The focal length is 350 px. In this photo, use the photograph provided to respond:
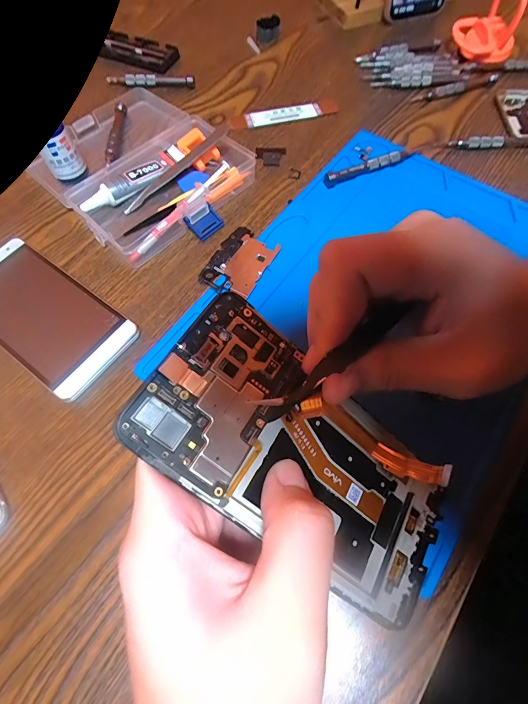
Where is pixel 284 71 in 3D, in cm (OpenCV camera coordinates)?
(2.3, -32.1, 40.5)

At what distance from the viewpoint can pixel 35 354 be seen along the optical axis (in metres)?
0.250

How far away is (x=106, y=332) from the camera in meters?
0.257

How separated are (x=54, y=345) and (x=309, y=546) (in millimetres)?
228

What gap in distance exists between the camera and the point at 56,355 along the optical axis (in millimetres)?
250

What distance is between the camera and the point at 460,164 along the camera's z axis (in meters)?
0.338

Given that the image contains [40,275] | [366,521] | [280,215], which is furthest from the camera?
[280,215]

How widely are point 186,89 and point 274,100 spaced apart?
0.318 ft

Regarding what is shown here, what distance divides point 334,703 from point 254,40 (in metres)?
0.606

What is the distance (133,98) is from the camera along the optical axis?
37.7cm

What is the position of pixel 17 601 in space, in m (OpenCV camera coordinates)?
(-0.139, 0.140, 0.199)

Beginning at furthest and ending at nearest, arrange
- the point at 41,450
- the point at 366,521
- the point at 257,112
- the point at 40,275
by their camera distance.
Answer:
the point at 257,112
the point at 40,275
the point at 41,450
the point at 366,521

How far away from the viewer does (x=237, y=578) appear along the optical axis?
0.384ft

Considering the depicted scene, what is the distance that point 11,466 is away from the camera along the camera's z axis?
0.227m

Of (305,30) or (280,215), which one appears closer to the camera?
(280,215)

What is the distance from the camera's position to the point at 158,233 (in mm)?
293

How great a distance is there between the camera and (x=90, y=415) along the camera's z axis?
242 millimetres

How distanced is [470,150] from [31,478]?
1.529 ft

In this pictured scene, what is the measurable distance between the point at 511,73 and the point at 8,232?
552 mm

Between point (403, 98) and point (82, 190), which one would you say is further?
point (403, 98)

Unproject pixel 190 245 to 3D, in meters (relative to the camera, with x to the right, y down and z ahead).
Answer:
(-0.063, -0.091, 0.301)

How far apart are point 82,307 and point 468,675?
548 millimetres

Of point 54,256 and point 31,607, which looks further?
point 54,256
